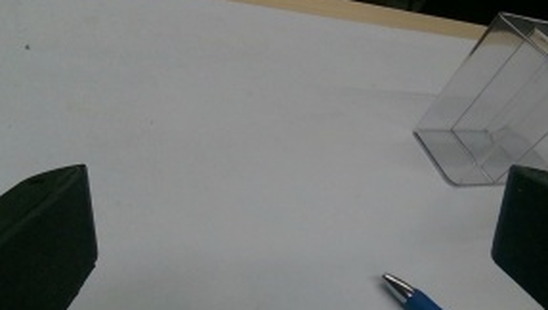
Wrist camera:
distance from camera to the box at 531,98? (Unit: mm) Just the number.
244
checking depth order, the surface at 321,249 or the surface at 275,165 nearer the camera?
surface at 321,249
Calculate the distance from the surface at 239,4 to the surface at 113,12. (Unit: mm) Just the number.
120
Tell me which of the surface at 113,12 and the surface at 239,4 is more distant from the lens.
surface at 239,4
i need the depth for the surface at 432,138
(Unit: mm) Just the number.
311
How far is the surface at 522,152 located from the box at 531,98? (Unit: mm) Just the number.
55
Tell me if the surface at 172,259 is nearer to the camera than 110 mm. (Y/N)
N
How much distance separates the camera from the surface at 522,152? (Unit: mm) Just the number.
285
